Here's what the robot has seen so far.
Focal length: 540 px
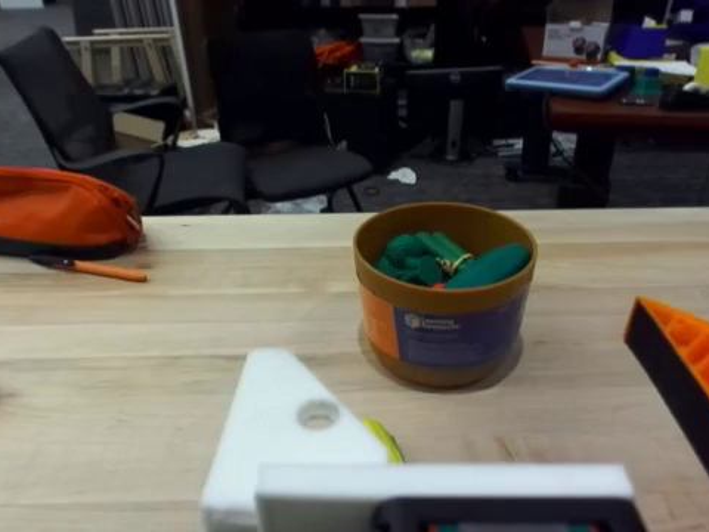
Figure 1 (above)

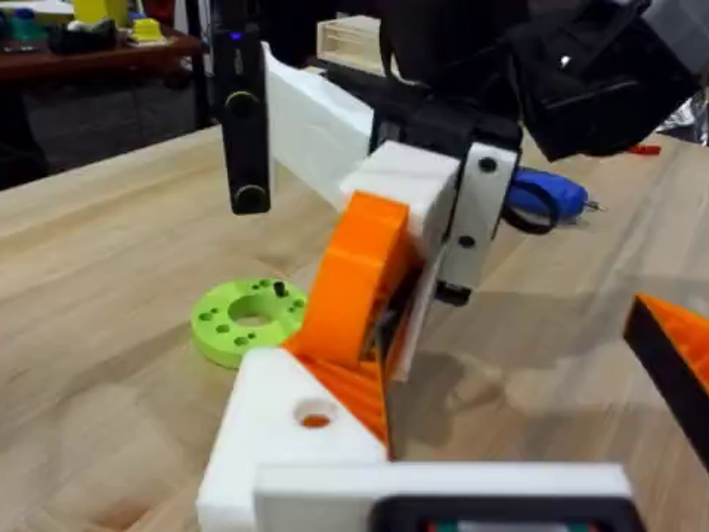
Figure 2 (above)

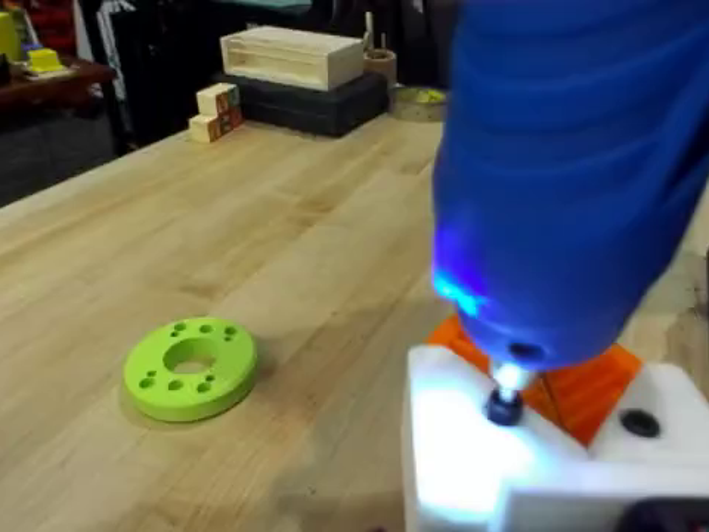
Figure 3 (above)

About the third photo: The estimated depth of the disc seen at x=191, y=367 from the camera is 0.392 meters.
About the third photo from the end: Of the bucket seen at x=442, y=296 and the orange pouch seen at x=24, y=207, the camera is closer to the bucket.
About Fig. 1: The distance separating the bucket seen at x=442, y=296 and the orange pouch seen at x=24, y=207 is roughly 0.480 meters.
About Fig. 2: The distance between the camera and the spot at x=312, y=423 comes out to 0.119 meters.
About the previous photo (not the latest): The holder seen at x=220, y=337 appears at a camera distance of 0.378 meters.
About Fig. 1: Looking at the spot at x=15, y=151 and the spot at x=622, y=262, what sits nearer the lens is the spot at x=622, y=262.
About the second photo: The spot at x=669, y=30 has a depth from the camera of 0.249 meters.
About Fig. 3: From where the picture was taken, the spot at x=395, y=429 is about 0.350 meters away.
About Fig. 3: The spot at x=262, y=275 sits 0.497 meters from the camera.
